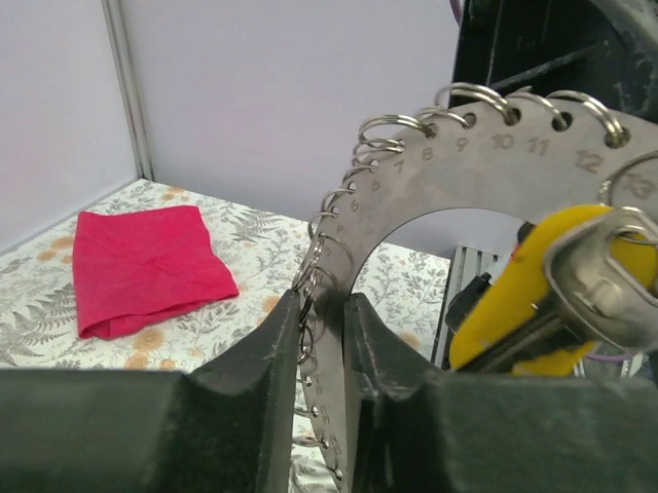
**How far apart, point to point, are the spot at pixel (521, 323) and the spot at pixel (34, 71)? Report lengths in millimetres. No need to be exact.**
Best guess: 842 millimetres.

**The spot at pixel (214, 201) — depth? Report lengths in millimetres. No need to be exact.**
I'd estimate 848 millimetres.

**What depth would a depth sensor at the camera report for the spot at pixel (290, 341)? Report lengths in millimetres. No need to be exact.**
Maybe 100 millimetres.

**What is the direct line distance between the spot at pixel (290, 341) and the spot at pixel (401, 356)? Report lengths in millimetres. No need to be exact.**
About 29 millimetres apart.

